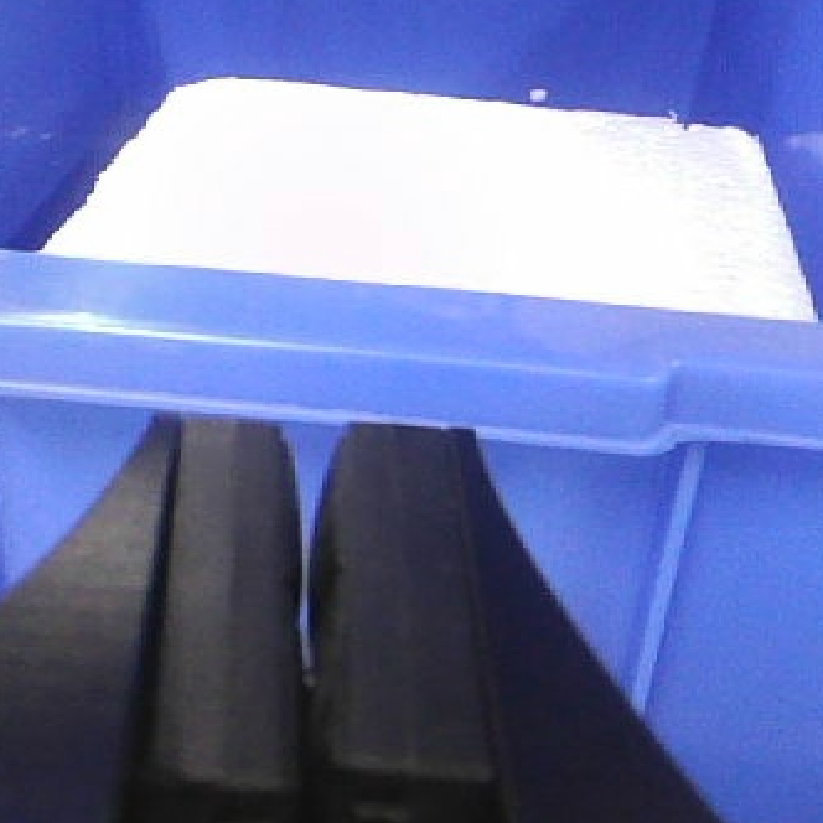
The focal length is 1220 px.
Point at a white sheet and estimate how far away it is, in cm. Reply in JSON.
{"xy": [454, 206], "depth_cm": 44.2}
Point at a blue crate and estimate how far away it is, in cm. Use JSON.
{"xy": [353, 343], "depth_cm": 18.6}
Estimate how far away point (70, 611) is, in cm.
8.4
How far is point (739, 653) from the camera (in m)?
0.234
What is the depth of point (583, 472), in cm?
21.0
